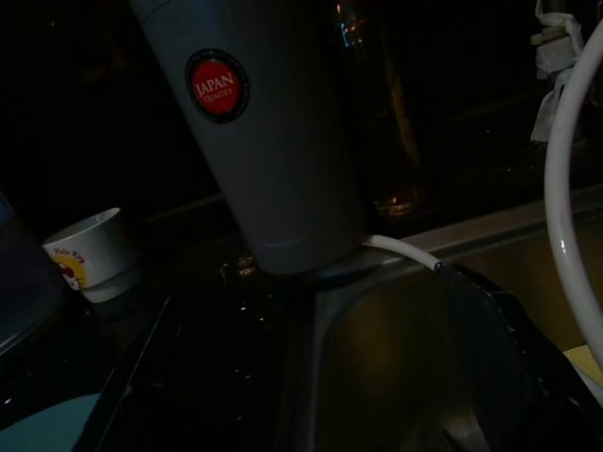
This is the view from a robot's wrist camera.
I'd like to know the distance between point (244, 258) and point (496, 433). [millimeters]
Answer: About 326 millimeters apart.
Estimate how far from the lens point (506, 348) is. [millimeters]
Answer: 74 millimeters.
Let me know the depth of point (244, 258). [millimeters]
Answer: I'd say 388 millimeters.
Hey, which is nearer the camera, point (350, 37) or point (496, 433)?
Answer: It's point (496, 433).
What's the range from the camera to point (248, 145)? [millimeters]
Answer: About 276 millimeters from the camera.
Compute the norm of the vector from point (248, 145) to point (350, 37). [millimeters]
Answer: Best guess: 121 millimeters.
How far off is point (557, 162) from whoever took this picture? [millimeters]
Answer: Depth: 195 millimeters.
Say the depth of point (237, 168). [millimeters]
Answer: Approximately 289 millimeters.
